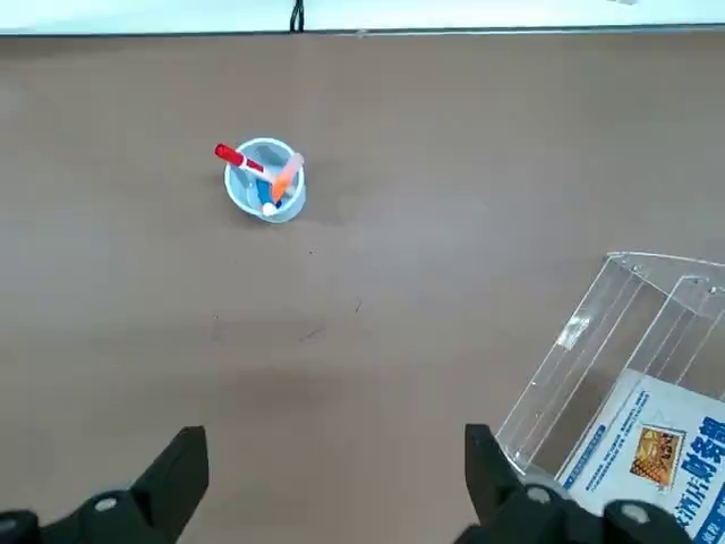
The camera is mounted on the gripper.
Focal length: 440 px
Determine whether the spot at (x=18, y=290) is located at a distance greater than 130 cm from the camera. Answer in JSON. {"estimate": false}
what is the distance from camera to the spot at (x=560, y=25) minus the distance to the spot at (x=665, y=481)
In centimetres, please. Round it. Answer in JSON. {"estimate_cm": 19}
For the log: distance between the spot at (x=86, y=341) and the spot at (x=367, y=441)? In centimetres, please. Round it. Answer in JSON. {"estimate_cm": 41}
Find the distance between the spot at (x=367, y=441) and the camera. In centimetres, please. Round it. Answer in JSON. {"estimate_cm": 61}
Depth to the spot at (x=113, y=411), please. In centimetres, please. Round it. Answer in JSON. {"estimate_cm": 60}
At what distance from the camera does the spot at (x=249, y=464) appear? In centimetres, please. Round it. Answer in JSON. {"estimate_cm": 60}
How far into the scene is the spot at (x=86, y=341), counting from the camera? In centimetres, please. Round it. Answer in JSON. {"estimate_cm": 59}
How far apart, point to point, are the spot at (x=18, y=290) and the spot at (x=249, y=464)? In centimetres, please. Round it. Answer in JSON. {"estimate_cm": 39}
